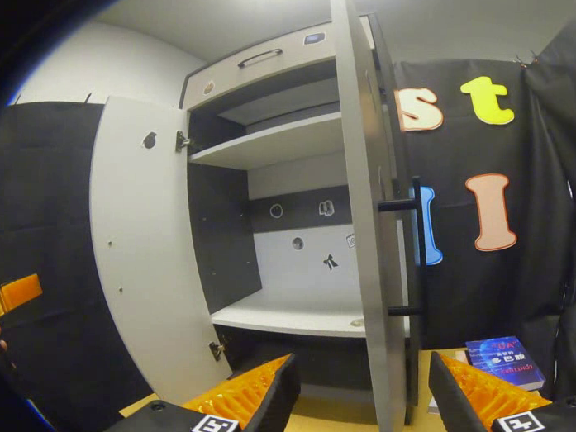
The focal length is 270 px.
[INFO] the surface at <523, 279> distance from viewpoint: 26.0 inches
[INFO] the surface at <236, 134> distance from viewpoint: 30.0 inches
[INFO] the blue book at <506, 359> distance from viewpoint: 15.9 inches
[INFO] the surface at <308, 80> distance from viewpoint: 21.3 inches
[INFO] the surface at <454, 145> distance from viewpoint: 31.4 inches
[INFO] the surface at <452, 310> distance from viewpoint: 30.5 inches
